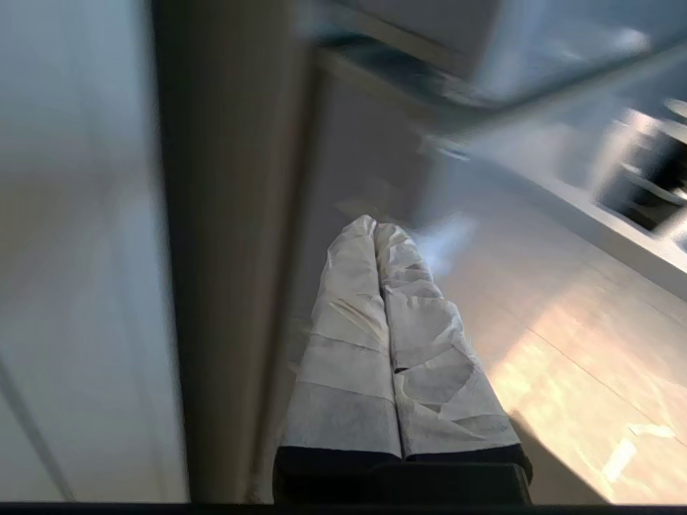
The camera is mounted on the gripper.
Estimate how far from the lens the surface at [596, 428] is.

1446 millimeters

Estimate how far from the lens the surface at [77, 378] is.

216 millimeters

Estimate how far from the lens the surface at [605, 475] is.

1334 millimeters

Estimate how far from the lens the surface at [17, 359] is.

185 millimeters

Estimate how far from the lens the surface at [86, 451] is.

249 millimeters

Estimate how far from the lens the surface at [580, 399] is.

1510 millimeters

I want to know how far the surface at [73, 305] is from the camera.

193 millimeters

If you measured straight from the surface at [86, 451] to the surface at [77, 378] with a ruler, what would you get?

61 millimeters

